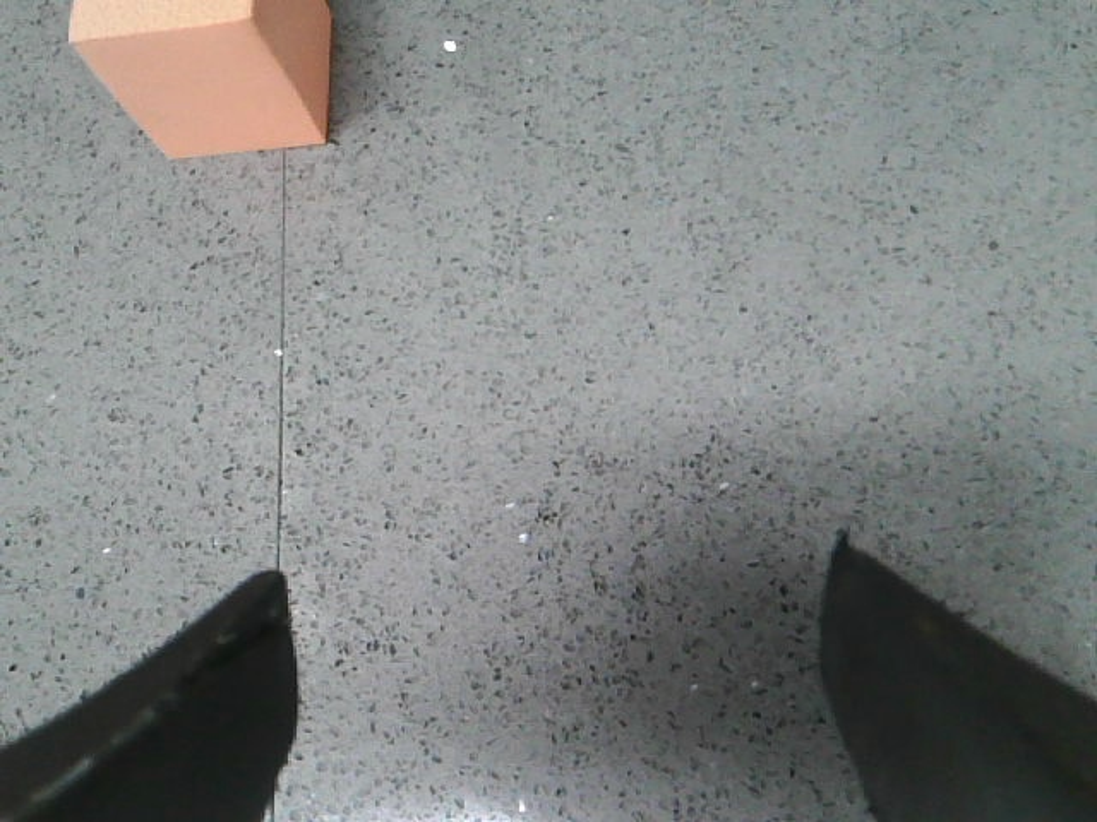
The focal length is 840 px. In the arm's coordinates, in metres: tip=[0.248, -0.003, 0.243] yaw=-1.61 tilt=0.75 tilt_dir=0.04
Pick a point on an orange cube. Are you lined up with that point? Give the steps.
Orange cube: pixel (211, 69)
Where the gripper would land if lowered straight down: (601, 680)
Gap right in the image ~ -0.115 m
Gap up in the image ~ 0.186 m
Image right, in the arm's axes = (cos(yaw), sin(yaw)) = (cos(-1.61), sin(-1.61)) = (-0.039, -0.999)
Image up, in the arm's axes = (-sin(yaw), cos(yaw)) = (0.999, -0.039)
Move = gap right * image right + gap up * image up = -0.115 * (-0.039, -0.999) + 0.186 * (0.999, -0.039) = (0.190, 0.108) m
New position = tip + move = (0.248, -0.003) + (0.190, 0.108) = (0.438, 0.105) m
Length of the move = sqrt(0.190**2 + 0.108**2) = 0.219 m
Lined up (within 0.02 m)? 0.219 >= 0.02, so no
